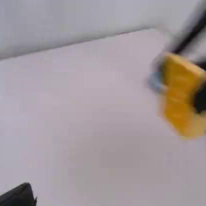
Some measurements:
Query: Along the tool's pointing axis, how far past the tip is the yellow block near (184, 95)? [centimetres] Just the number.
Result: 3.6
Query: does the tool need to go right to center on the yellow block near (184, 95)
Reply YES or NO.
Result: YES
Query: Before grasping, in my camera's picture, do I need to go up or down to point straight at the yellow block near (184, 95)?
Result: up
